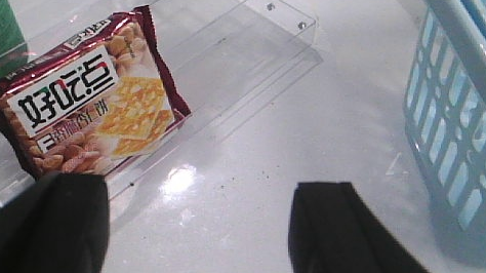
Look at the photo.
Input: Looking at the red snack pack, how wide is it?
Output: 0.14 metres
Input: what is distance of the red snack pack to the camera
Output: 0.39 metres
